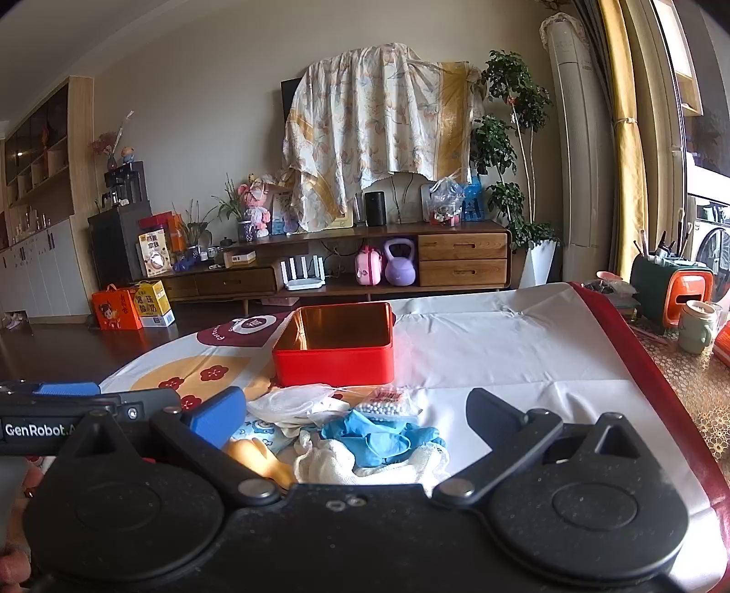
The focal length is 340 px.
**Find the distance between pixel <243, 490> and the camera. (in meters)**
0.05

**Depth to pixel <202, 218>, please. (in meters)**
2.19

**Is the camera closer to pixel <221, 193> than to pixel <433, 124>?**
nope

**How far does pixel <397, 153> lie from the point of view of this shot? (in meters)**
1.77

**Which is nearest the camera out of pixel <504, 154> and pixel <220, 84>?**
pixel <504, 154>

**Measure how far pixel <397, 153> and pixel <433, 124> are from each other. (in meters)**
0.28

